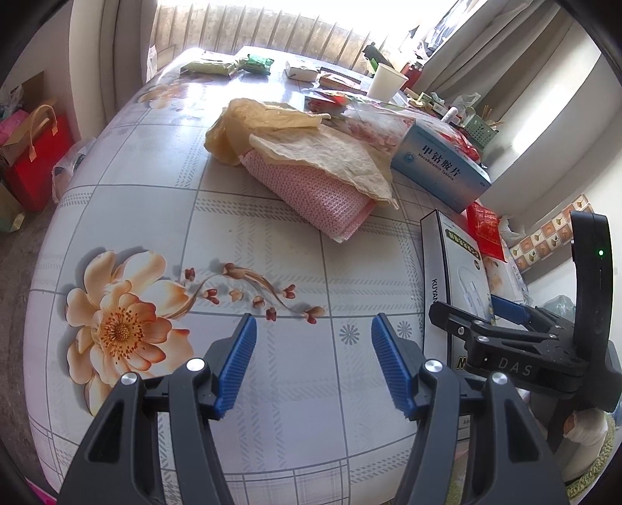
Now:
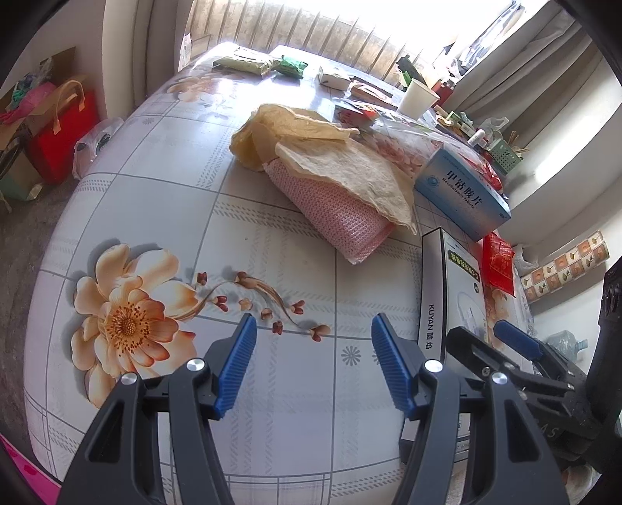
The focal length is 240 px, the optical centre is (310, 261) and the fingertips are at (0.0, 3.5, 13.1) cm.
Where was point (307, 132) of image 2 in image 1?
[279, 122]
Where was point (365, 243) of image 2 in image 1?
[349, 221]
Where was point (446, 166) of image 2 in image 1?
[421, 141]
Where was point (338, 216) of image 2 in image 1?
[318, 197]
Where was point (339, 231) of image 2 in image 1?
[321, 212]
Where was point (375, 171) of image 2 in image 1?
[350, 152]
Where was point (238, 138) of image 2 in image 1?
[211, 135]
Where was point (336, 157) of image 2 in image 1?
[310, 142]
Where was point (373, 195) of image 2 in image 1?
[351, 174]
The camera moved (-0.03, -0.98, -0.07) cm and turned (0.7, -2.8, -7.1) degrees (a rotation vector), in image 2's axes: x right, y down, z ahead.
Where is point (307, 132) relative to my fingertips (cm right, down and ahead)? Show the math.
In image 1: (279, 122)
Lens distortion: too large to triangulate
Estimated depth ≈ 18.6 cm
Right of the camera ≈ -0.3 cm
Down from the camera ≈ -11.2 cm
Offset = (right, down, depth) − fingertips = (-0.3, -11.2, 18.6) − (0.0, 3.5, 13.1) = (-0.3, -14.7, 5.5) cm
Between the fingers? no
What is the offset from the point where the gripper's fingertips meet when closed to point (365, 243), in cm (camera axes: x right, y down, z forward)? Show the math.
In image 1: (349, 221)
Lens distortion: small
Without the rotation = (349, 221) rotated by (-0.7, 2.8, 7.1) degrees = (366, 230)
Disparity in y = 230 − 243 = -13 px
Pixels from centre = 230 − 261 = -31 px
Depth = (focal length × move down − pixels from centre × move ahead) / disparity = (240 × (-0.98) − (-31) × (-0.07)) / (-13) = (-235.2 − 2.17) / (-13) = -237.37 / (-13) = 18.3 cm
Right of the camera = (x − centre x) × depth / focal length = (365 − 310) × 18.3 / 240 = 4.2 cm
Down from the camera = (y − centre y) × depth / focal length = (243 − 261) × 18.3 / 240 = -1.4 cm
Offset = (right, down, depth) − fingertips = (4.2, -1.4, 18.3) − (0.0, 3.5, 13.1) = (4.2, -4.9, 5.2) cm
Between the fingers? no
